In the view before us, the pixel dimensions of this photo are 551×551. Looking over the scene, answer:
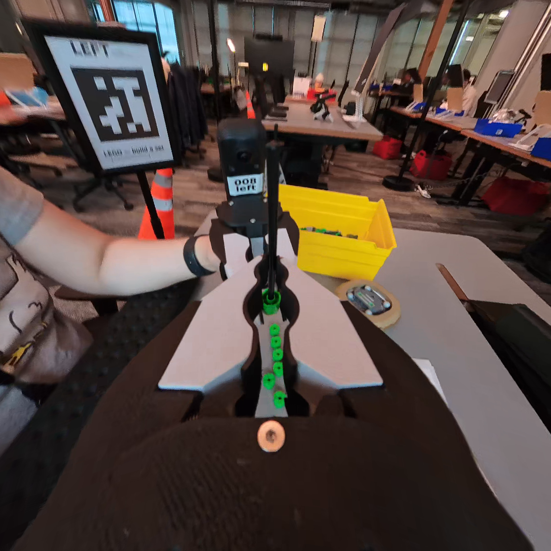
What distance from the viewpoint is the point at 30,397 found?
0.928 ft

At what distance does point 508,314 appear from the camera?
14.76 inches

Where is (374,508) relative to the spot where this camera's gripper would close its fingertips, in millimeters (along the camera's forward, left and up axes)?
(-112, -19, -54)

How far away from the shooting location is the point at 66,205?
6.919ft

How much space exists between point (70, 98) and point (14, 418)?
0.66m

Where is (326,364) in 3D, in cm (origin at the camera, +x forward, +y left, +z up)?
(7.0, -1.5, -2.7)

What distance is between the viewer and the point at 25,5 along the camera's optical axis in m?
4.34

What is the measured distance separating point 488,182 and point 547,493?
402.1cm

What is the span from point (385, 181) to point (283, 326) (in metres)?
3.19

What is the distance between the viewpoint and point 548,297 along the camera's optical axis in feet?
5.11

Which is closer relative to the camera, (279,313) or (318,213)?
(279,313)

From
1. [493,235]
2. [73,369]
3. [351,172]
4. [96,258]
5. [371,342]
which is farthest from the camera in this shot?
[351,172]

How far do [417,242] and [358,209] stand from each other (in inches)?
7.54

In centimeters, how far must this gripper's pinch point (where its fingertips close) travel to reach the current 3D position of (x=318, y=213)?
48.2

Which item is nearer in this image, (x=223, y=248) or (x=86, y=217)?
(x=223, y=248)

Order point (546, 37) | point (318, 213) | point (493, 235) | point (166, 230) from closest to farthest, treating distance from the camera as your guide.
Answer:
point (318, 213)
point (166, 230)
point (493, 235)
point (546, 37)

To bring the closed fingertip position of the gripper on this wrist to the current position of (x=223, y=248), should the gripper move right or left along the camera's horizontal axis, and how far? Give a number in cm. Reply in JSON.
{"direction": "left", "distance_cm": 4.9}

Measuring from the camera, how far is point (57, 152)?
1.85 m

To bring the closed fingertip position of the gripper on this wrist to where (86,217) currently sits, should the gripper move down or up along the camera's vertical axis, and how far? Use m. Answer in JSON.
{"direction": "up", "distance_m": 0.474}

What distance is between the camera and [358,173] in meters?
3.36

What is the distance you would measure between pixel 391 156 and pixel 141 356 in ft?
16.21

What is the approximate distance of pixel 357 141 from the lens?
157.9cm

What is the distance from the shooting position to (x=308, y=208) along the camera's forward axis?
0.60 meters

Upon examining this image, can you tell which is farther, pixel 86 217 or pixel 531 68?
pixel 531 68

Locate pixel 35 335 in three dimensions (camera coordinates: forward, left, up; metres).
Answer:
(0.310, 0.323, -0.080)

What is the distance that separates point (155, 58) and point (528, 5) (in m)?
7.88

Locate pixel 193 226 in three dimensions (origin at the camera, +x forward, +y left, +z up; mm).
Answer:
(1960, 695, 415)
